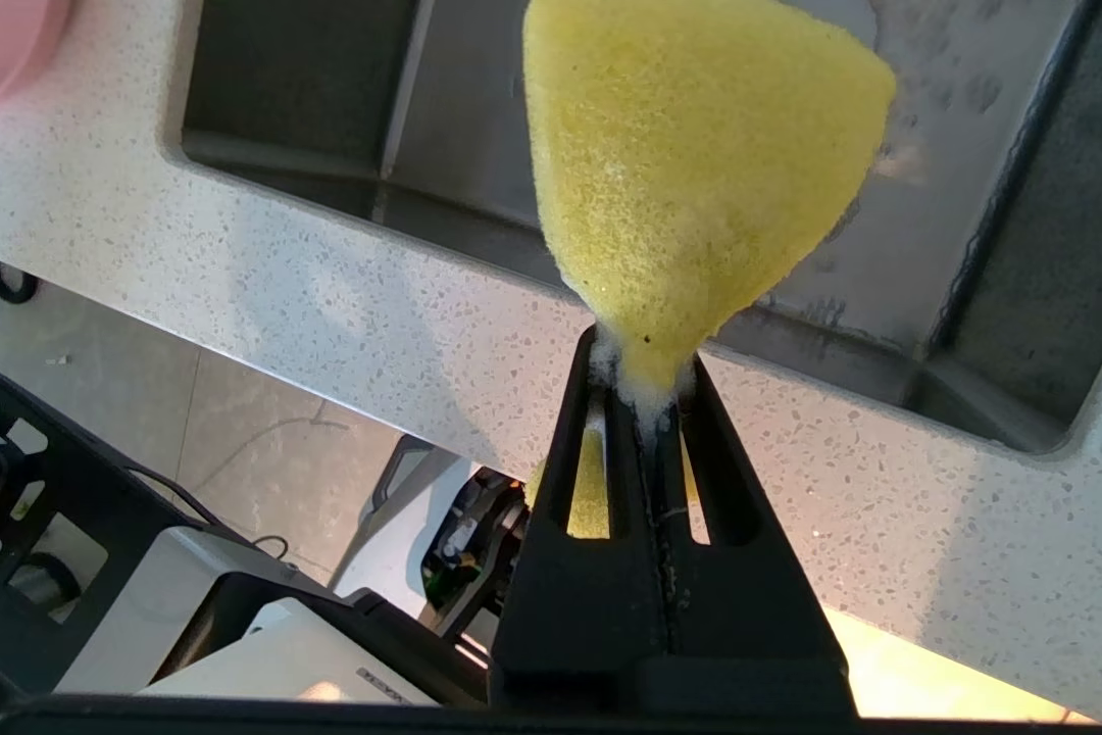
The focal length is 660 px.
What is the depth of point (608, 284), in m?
0.101
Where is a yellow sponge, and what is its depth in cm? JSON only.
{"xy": [707, 100], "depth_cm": 9.4}
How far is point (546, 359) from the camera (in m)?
0.340
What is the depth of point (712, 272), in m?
0.098
